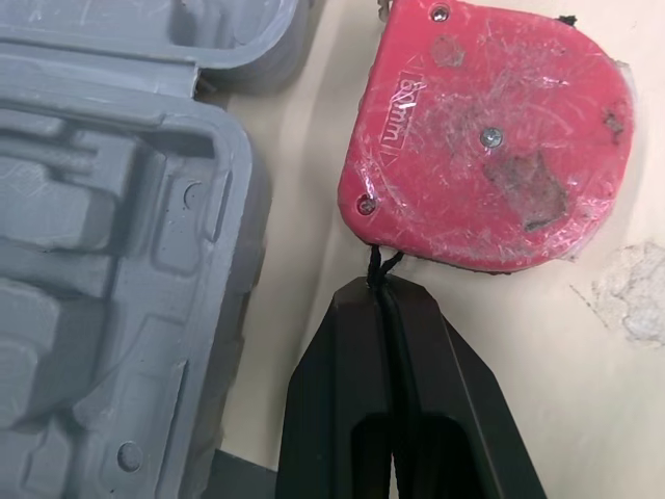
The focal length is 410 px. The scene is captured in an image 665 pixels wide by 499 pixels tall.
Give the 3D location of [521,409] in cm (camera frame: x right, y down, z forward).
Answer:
(4.3, 3.7, 9.5)

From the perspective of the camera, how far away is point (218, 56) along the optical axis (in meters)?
0.091

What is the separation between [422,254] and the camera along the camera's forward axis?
90mm

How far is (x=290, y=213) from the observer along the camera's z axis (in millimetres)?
104

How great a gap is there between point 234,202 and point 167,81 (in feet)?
0.118

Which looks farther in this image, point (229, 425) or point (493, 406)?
point (229, 425)

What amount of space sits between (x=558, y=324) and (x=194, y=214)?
0.093 metres

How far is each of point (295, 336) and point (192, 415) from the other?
29mm

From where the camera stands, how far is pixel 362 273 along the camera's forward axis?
10.0 centimetres

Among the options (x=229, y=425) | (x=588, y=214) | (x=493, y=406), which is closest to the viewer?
(x=493, y=406)

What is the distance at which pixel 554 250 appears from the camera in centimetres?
8.4

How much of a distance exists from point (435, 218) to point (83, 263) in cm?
8.8

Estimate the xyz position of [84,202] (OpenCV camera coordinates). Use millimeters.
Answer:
(-61, -12, 100)

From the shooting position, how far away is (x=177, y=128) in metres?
0.093

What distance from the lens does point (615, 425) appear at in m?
0.091

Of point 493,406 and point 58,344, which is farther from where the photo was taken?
point 58,344

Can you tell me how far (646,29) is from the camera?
9.4cm

